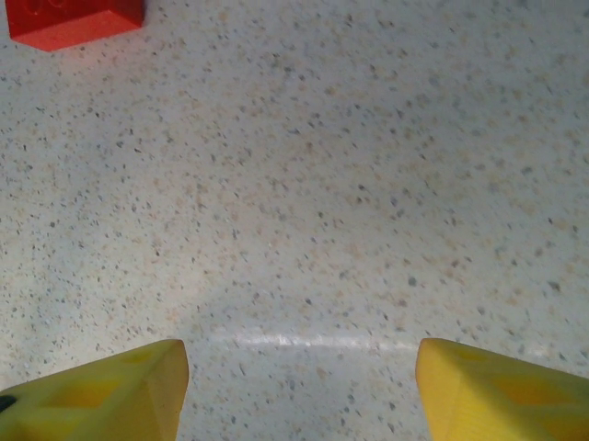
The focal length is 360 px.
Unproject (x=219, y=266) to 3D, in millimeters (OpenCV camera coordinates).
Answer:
(-38, 21, 177)

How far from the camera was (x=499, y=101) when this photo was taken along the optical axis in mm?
130

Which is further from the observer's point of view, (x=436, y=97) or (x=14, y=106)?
(x=14, y=106)

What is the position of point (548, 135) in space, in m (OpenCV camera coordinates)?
(0.090, -0.032, 0.127)

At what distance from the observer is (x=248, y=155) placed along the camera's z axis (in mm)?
165

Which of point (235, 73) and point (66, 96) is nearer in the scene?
point (235, 73)

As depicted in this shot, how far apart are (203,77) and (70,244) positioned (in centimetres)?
12.7

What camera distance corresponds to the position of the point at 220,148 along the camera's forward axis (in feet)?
0.556

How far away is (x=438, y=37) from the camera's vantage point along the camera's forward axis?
13.4cm

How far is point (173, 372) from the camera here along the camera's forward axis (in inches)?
3.30

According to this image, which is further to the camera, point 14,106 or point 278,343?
point 14,106

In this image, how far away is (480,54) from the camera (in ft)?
0.428

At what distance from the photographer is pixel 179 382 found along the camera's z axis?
0.289 ft

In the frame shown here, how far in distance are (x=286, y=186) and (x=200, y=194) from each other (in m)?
0.045

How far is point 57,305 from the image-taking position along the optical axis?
0.717ft

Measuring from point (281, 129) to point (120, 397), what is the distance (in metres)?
0.123

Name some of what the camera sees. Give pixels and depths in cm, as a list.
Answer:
- red lego [74, 20]: 16.1 cm

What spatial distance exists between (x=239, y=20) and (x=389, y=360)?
163mm
